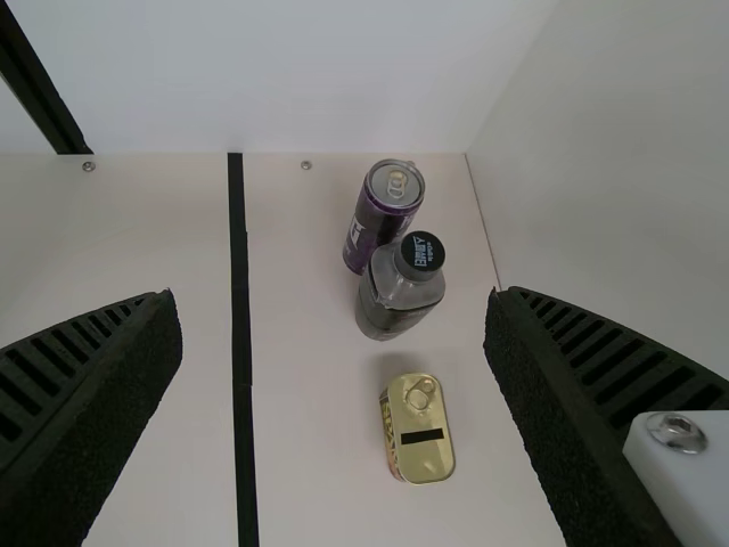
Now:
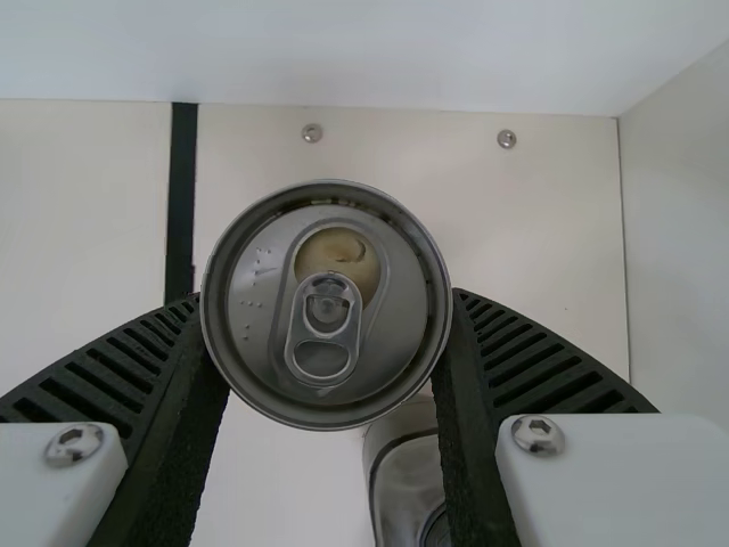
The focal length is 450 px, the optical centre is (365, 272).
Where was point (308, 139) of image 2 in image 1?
[304, 168]
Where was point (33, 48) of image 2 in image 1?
[172, 119]
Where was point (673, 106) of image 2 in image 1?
[483, 138]
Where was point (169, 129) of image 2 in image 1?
[227, 165]
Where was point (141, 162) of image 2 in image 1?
[212, 181]
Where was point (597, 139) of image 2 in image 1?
[456, 163]
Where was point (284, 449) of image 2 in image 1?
[309, 326]
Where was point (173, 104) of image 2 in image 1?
[228, 153]
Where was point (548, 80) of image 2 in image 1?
[424, 130]
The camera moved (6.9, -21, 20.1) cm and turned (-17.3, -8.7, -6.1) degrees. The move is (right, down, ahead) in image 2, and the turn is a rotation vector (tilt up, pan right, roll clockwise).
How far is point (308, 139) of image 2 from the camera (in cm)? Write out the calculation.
Same point in image 1: (304, 168)
Lens distortion: small
Corrected for the turn = (304, 168) rotated by (17.3, 8.7, 6.1) degrees = (390, 7)
Shift in y = 7 - 139 = -132 px
Pixels from centre = 7 - 272 = -265 px
Depth = (focal length * move down - pixels from centre * move ahead) / shift = (450 * (-21) - (-265) * 20.1) / (-132) = (-9450 - (-5326.5)) / (-132) = -4123.5 / (-132) = 31.2 cm
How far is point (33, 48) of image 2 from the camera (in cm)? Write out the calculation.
Same point in image 1: (172, 119)
Lens distortion: small
Corrected for the turn = (172, 119) rotated by (17.3, 8.7, 6.1) degrees = (250, -61)
Shift in x = 250 - 33 = 217 px
Pixels from centre = 250 - 365 = -115 px
Depth = (focal length * move right - pixels from centre * move ahead) / shift = (450 * 6.9 - (-115) * 20.1) / 217 = (3105 - (-2311.5)) / 217 = 5416.5 / 217 = 25.0 cm
